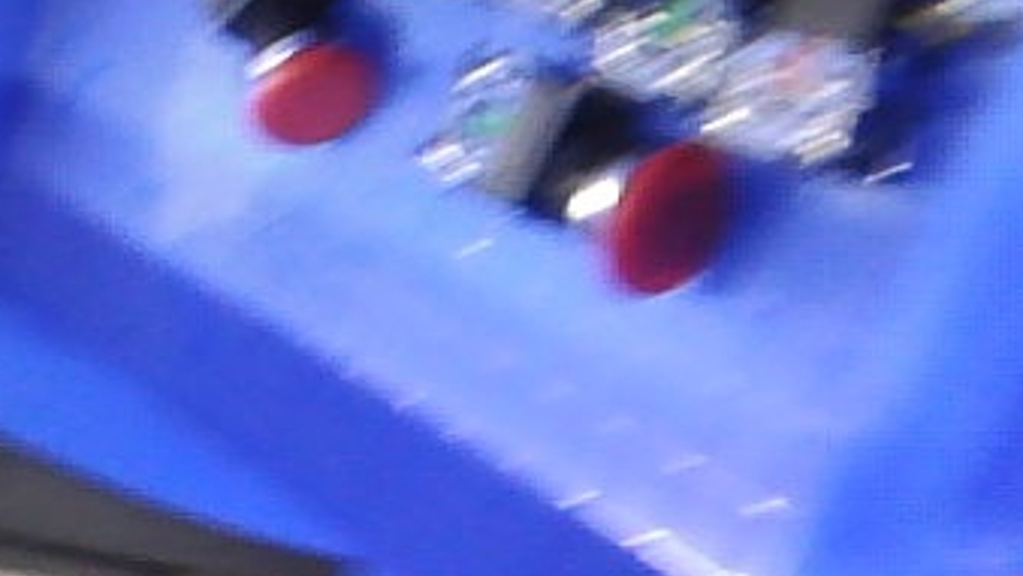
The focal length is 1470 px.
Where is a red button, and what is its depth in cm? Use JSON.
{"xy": [321, 91], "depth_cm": 42.2}
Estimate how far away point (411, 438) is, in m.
0.41
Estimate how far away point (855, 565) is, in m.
0.17
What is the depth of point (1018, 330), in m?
0.17
